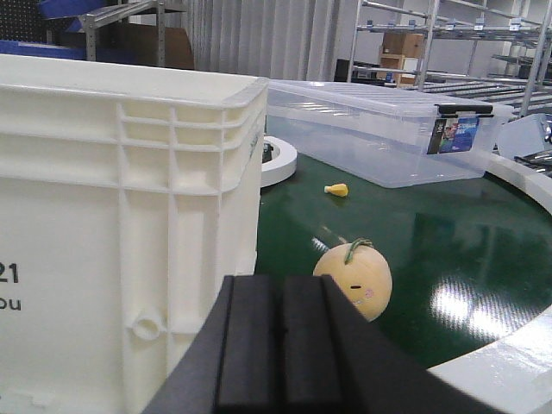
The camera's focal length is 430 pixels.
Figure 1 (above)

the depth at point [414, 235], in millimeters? 657 mm
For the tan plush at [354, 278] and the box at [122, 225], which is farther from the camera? the tan plush
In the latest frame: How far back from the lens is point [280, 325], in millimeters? 94 mm
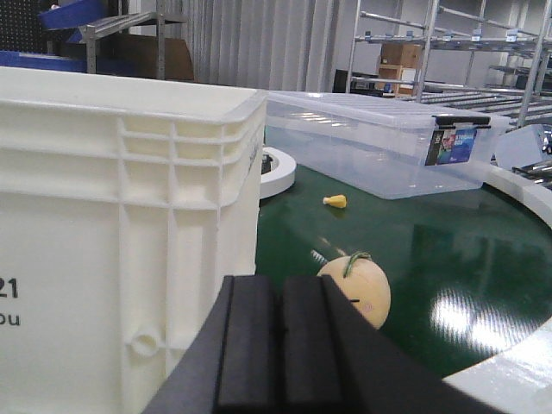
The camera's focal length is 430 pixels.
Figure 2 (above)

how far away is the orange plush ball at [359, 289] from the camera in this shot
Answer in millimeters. 396 mm
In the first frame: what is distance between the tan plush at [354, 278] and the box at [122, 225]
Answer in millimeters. 223 mm
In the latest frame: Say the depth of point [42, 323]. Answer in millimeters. 269 mm
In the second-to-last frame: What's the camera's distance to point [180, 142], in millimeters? 235 mm
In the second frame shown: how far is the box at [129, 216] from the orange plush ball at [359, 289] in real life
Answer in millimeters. 229 mm
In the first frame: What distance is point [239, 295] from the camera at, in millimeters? 103 mm
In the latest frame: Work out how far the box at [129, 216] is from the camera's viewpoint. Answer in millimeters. 250 mm
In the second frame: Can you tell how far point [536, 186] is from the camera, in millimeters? 945 mm
